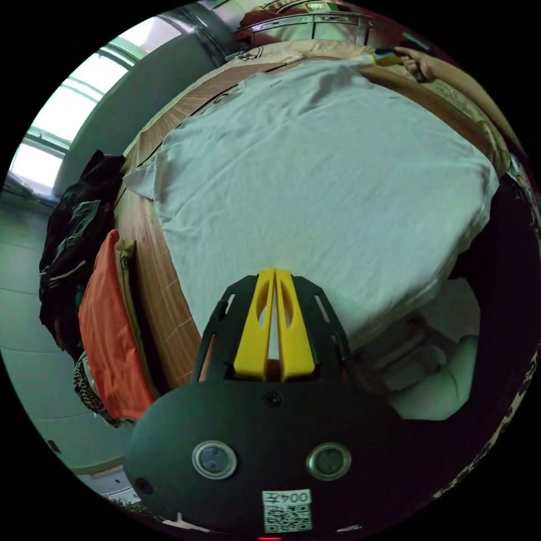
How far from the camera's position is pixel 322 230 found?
0.211 meters

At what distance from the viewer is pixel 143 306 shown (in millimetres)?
344

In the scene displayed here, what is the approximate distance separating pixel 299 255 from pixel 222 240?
14.0 centimetres

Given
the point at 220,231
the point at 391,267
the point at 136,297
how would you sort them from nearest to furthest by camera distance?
the point at 391,267, the point at 220,231, the point at 136,297

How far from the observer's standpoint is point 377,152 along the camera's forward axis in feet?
0.628

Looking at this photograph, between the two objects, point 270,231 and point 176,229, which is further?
point 176,229

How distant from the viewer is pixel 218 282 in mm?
262

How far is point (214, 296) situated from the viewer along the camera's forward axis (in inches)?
10.29

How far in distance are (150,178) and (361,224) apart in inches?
25.15

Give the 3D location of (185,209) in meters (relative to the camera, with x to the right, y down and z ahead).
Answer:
(-0.202, -0.155, 0.322)

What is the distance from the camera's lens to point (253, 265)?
0.242m

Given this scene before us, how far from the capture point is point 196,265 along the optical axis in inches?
11.19

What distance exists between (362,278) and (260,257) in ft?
0.488

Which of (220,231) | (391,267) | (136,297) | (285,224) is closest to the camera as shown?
(391,267)

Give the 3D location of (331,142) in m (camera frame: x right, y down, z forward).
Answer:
(0.111, -0.247, 0.221)

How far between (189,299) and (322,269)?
0.802 ft

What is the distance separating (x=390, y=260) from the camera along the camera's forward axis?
0.171 meters

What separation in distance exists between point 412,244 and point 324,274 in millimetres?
132

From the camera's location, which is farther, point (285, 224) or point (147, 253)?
point (147, 253)

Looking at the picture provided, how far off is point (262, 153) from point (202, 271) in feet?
0.875

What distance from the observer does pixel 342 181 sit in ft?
0.675

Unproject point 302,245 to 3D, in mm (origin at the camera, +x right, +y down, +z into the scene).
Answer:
(43, -42, 218)

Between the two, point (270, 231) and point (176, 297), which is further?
point (176, 297)
